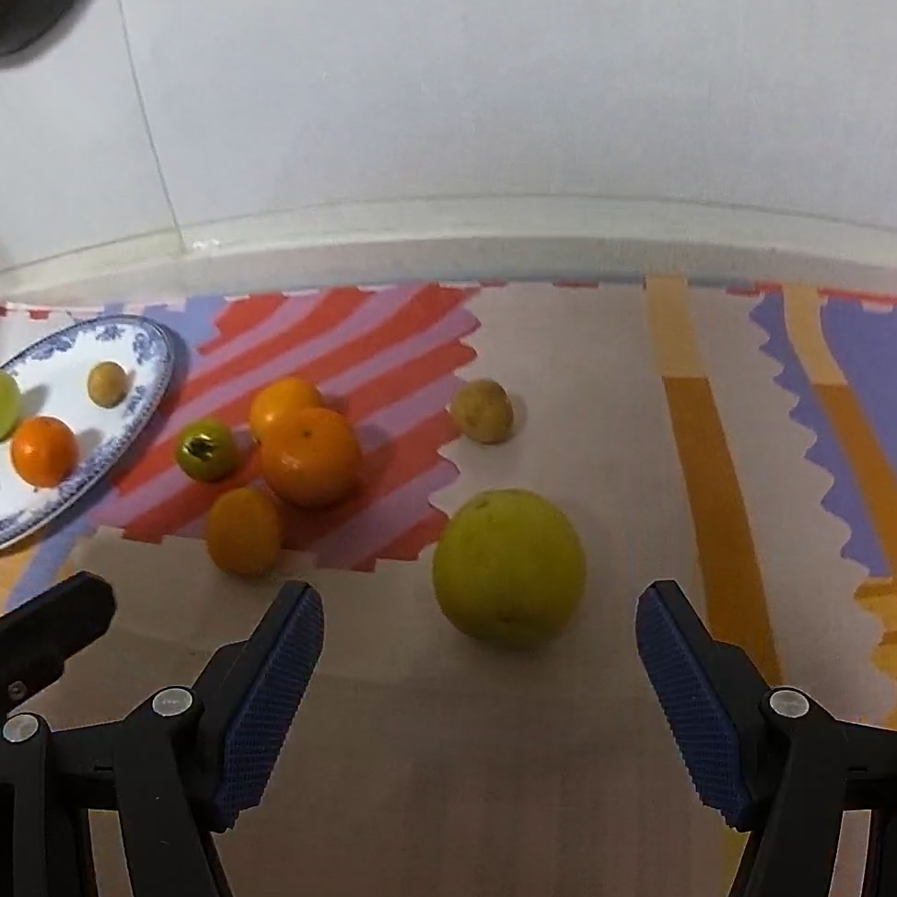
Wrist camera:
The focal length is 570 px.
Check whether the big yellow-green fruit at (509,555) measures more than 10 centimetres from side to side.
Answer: No
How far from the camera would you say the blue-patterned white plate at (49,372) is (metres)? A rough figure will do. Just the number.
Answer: 0.33
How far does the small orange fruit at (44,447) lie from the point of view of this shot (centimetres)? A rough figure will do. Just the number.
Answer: 23
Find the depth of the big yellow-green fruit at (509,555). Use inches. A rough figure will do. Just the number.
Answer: 6
